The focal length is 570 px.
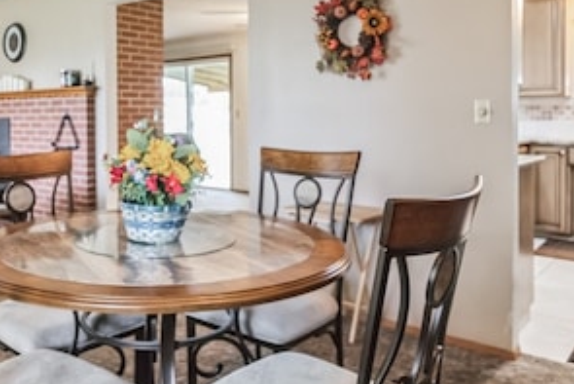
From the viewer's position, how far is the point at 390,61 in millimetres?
3171

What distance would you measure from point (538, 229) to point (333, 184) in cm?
294

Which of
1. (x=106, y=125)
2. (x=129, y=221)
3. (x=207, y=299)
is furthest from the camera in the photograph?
(x=106, y=125)

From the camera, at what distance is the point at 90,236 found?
1.84m

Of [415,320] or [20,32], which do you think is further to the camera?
[20,32]

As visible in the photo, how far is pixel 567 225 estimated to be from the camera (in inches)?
216

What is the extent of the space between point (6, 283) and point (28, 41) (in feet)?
14.9

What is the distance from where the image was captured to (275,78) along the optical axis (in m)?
3.59

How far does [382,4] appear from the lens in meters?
3.14

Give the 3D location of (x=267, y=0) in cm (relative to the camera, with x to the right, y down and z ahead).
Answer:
(-13, -121, 355)

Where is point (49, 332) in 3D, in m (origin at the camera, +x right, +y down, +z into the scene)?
(-0.78, 0.46, 1.86)

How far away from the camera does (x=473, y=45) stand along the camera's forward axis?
294 centimetres

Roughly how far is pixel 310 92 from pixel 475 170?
100 cm

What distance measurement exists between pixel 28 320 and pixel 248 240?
79 cm

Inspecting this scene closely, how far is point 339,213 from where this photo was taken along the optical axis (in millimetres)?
3109

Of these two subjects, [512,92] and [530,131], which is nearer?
[512,92]

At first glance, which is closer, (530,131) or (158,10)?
(158,10)

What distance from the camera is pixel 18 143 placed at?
5.11 m

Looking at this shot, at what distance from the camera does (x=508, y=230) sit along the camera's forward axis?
9.85 ft

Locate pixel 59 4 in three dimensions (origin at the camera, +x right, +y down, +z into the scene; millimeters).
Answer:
(-2053, -1682, 4754)

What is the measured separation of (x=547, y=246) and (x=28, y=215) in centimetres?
438

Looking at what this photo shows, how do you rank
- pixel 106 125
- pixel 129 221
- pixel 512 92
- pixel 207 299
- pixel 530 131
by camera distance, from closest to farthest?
pixel 207 299, pixel 129 221, pixel 512 92, pixel 106 125, pixel 530 131

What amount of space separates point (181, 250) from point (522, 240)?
85.1 inches
